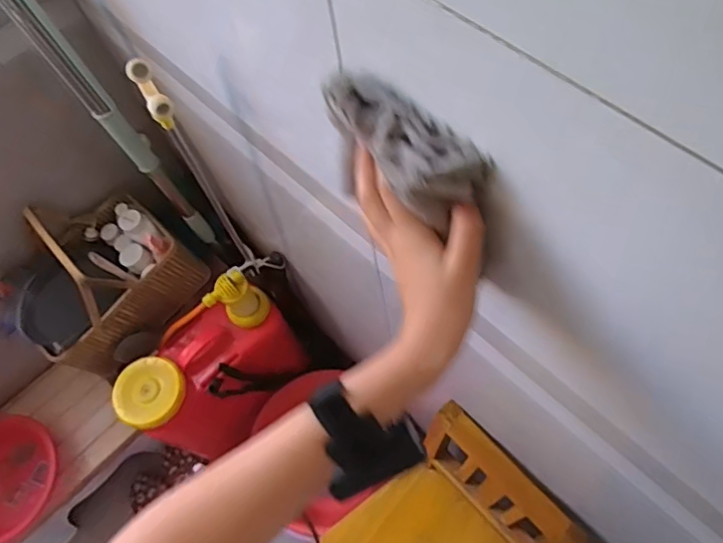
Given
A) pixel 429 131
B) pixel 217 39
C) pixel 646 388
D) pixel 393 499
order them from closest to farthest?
pixel 429 131 → pixel 217 39 → pixel 646 388 → pixel 393 499

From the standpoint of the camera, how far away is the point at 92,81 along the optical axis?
2.757 ft

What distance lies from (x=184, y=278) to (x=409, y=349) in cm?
86.9

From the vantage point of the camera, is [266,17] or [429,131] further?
[266,17]

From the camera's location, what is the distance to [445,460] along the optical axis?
3.273 ft

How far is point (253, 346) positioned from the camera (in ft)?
3.746

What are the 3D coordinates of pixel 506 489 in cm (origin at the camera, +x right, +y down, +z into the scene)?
(21.5, 32.1, 83.2)

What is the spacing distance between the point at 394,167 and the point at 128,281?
2.760ft

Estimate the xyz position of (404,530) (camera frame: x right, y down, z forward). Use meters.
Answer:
(0.079, 0.467, 1.035)

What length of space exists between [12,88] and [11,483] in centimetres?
79.3

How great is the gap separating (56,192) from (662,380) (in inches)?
45.55

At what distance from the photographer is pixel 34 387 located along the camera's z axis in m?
1.367

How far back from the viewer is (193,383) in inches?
43.53

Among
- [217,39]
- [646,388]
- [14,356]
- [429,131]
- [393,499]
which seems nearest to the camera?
[429,131]

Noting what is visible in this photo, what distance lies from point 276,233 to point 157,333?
33.2 cm

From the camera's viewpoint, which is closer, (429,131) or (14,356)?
(429,131)

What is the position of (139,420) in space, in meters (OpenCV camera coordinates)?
(-0.400, 0.267, 1.057)

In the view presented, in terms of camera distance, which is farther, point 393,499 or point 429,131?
point 393,499

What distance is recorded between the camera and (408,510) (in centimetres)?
104.4

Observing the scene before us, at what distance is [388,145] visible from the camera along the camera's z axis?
33.7 centimetres

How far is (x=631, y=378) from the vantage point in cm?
96.0

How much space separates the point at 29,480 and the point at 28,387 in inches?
9.03

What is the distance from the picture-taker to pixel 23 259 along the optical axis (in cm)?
112.8
